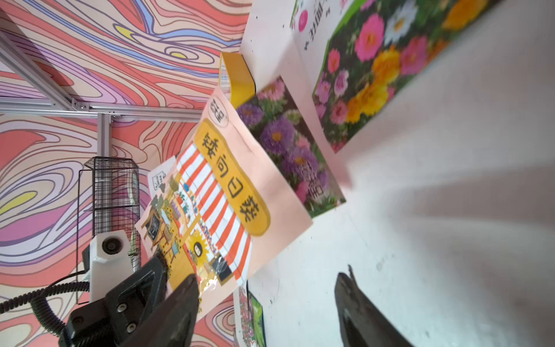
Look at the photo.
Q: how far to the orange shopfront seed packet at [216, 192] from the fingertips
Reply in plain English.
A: Looks like 74 millimetres.
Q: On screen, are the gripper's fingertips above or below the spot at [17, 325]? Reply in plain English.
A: In the photo, the gripper's fingertips are above the spot at [17, 325].
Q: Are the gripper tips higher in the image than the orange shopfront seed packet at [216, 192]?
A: No.
